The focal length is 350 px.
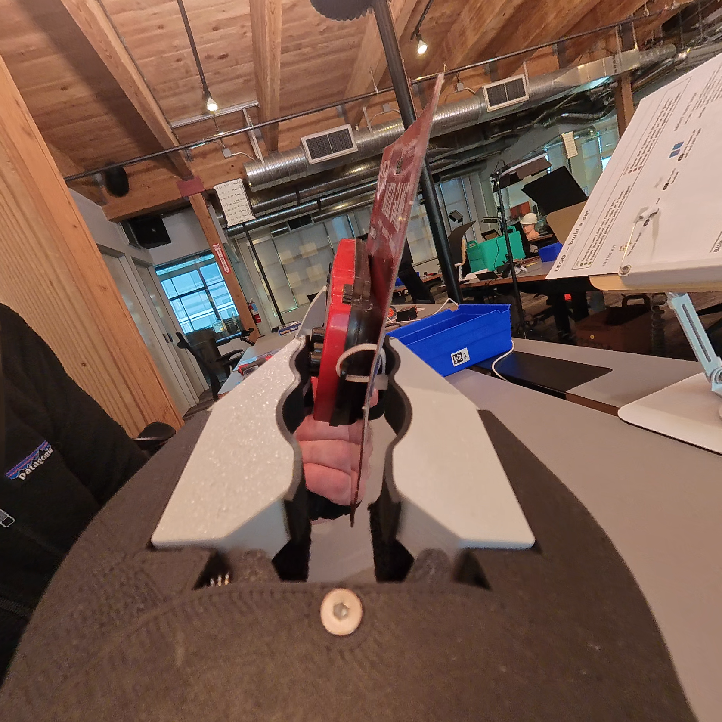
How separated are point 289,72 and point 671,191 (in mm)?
4846

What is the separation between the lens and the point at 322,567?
358 millimetres

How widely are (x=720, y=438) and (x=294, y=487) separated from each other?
1.546 feet

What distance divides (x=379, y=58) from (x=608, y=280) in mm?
4622

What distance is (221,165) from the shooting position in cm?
484.7

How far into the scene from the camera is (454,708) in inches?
1.58

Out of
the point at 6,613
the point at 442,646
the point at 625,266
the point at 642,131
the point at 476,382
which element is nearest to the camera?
the point at 442,646

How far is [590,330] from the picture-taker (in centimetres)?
232.0

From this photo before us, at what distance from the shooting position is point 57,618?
4.8 centimetres

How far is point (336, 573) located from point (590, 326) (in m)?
2.554

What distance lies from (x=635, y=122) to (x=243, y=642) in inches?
28.57

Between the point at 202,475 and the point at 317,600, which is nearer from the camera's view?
the point at 317,600

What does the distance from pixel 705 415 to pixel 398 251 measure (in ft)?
1.572

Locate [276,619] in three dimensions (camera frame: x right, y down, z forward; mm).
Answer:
(-12, 36, 47)

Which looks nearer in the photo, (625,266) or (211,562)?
(211,562)

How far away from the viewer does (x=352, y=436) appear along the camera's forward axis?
18.2 cm

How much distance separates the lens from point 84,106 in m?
3.325

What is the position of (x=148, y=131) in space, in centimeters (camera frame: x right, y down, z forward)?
(-247.6, -263.7, 400.8)

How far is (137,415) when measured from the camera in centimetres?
79.0

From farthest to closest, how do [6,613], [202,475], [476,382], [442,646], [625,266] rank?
1. [476,382]
2. [625,266]
3. [6,613]
4. [202,475]
5. [442,646]

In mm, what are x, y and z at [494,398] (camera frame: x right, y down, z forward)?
(226, 68, 603)

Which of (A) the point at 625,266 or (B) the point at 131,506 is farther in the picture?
(A) the point at 625,266

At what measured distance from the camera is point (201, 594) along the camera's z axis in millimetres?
49
